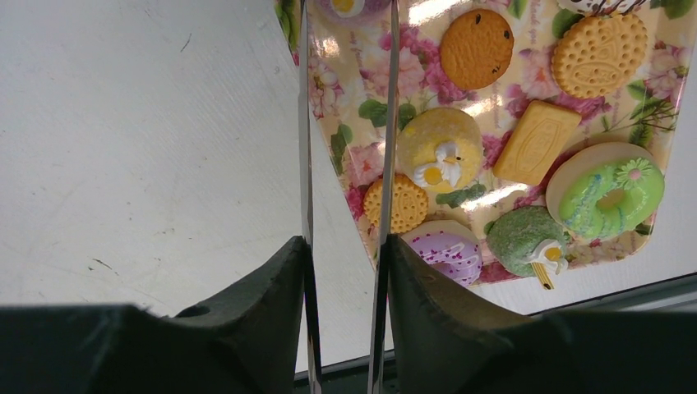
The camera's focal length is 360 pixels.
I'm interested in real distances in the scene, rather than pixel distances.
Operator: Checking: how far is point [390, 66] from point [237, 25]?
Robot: 94 millimetres.
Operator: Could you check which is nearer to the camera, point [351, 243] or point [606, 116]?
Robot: Point [606, 116].
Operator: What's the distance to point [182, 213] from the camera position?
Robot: 293 millimetres.
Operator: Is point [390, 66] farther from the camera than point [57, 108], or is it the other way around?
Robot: Point [57, 108].
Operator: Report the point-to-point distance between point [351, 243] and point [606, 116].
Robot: 205 millimetres.
